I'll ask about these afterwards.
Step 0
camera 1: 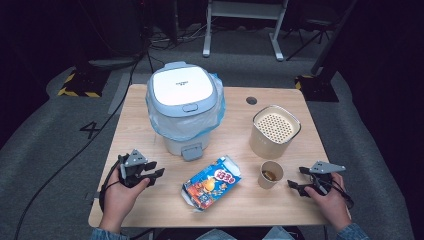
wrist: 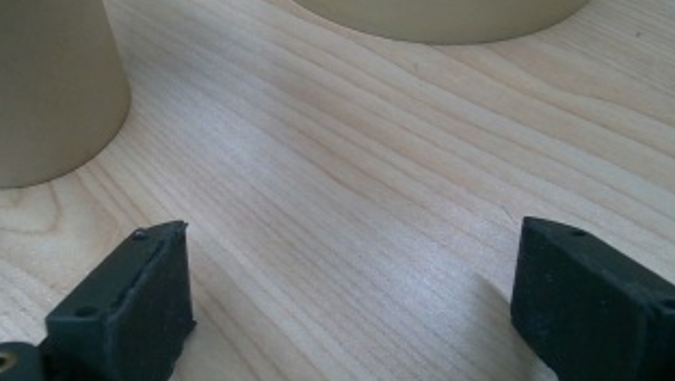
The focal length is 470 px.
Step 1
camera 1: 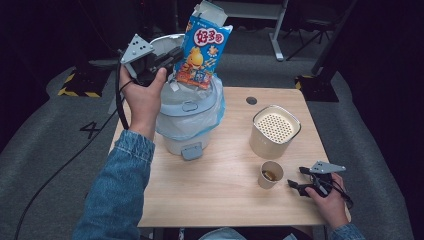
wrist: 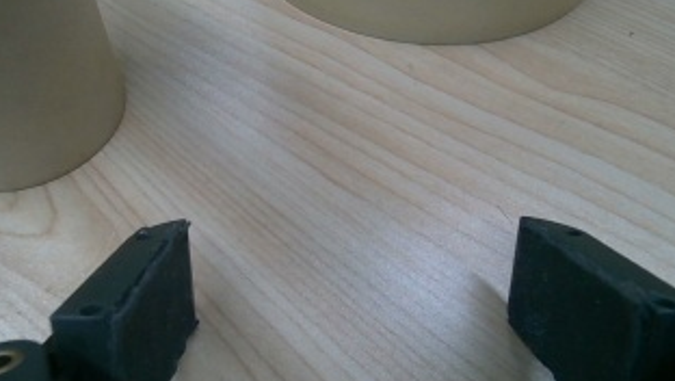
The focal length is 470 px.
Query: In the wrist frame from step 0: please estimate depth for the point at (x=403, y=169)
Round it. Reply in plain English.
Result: The range from the camera to the point at (x=403, y=169) is 12 centimetres.
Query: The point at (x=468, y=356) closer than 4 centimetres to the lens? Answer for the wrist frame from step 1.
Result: no
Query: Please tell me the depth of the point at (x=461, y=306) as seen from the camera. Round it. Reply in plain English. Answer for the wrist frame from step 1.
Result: The estimated depth of the point at (x=461, y=306) from the camera is 11 centimetres.
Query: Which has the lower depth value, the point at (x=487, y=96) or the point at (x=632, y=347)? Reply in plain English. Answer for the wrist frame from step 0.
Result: In the depth comparison of the point at (x=487, y=96) and the point at (x=632, y=347), the closer one is the point at (x=632, y=347).
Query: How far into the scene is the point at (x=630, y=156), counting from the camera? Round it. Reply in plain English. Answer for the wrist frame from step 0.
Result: The depth of the point at (x=630, y=156) is 13 centimetres.
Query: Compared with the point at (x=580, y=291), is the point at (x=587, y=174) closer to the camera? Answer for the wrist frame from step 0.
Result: no
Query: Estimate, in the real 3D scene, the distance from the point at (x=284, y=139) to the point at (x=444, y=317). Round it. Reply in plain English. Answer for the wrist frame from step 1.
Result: The segment joining the point at (x=284, y=139) and the point at (x=444, y=317) has a length of 6 centimetres.
